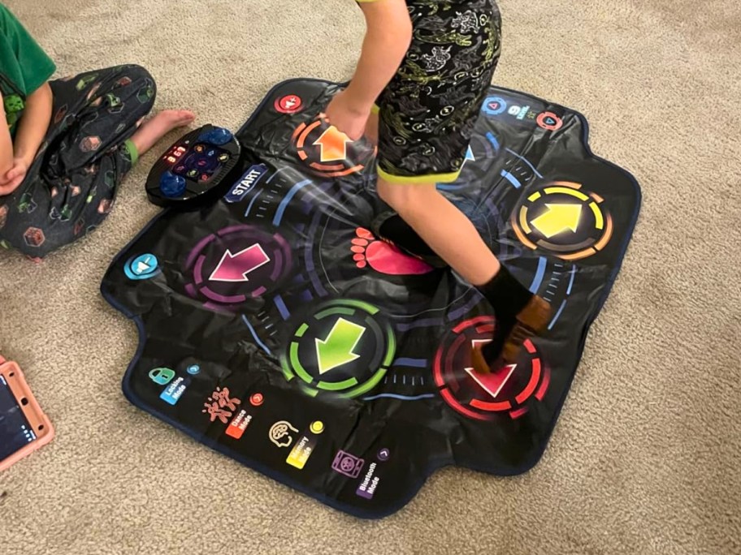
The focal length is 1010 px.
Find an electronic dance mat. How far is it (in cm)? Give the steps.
Position in the image: (370, 311)
Edges: (126, 372), (630, 234)
Size in the image = √((630 − 126)² + (372 − 234)²) = 523 px
Physical size ≈ 90.6 cm
Depth = focal length × physical size ÷ size in the image = 1010 × 90.6 ÷ 523 = 175.0 cm
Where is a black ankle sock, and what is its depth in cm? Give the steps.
Position in the image: (503, 307)
Edges: (492, 362), (509, 270)
Size in the image = √((509 − 492)² + (362 − 270)²) = 94 px
Physical size ≈ 14.8 cm
Depth = focal length × physical size ÷ size in the image = 1010 × 14.8 ÷ 94 = 159.0 cm
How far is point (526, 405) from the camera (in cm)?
163.4
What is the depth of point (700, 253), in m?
1.818
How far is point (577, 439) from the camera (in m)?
1.616
